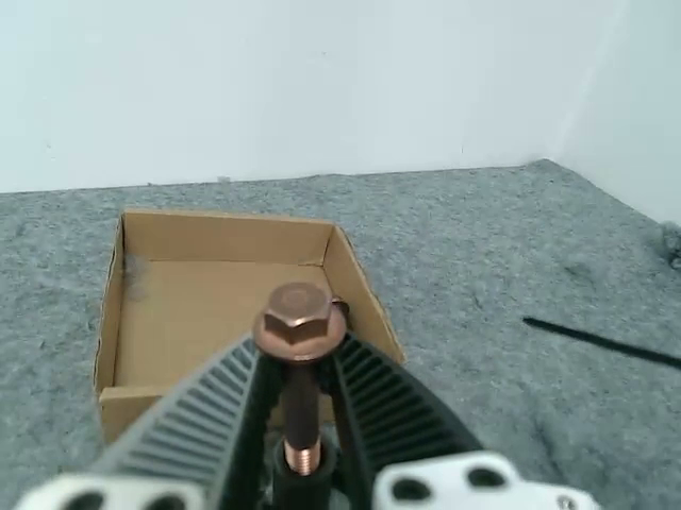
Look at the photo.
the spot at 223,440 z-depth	3.2 inches
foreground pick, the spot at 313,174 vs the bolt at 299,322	the bolt at 299,322
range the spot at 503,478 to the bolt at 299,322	2.1 inches
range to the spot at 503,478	2.8 inches
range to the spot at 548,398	12.8 inches
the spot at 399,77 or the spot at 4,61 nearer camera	the spot at 4,61
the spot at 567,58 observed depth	24.0 inches
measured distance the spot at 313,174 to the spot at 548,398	13.3 inches
